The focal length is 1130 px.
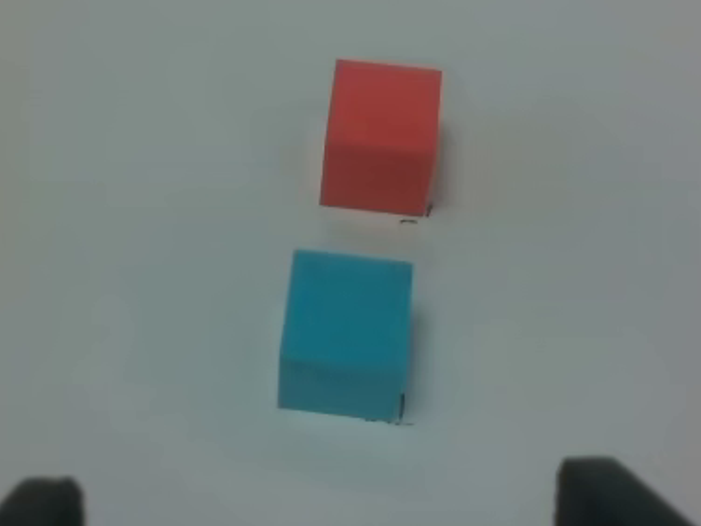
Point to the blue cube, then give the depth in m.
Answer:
(345,331), 0.370 m

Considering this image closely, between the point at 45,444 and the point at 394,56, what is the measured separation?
0.223 m

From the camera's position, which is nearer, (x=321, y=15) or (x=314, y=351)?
(x=314, y=351)

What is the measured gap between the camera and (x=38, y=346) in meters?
0.400

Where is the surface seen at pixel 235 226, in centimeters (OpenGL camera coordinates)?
(-4.4, 1.4, -43.5)

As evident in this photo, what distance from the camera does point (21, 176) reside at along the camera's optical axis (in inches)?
17.31

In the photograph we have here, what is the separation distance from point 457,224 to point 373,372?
0.099 metres

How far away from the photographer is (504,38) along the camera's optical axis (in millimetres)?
502

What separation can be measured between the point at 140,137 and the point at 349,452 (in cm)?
15.8

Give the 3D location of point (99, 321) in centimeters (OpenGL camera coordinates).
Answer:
(-9.1, -2.1, -40.7)

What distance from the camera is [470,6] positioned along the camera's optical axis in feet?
1.678

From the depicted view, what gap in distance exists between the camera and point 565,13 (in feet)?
1.685

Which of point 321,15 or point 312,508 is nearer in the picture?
point 312,508

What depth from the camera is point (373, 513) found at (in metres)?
0.378

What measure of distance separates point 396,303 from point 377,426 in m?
0.047

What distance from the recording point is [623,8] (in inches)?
20.43

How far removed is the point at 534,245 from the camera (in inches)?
17.46
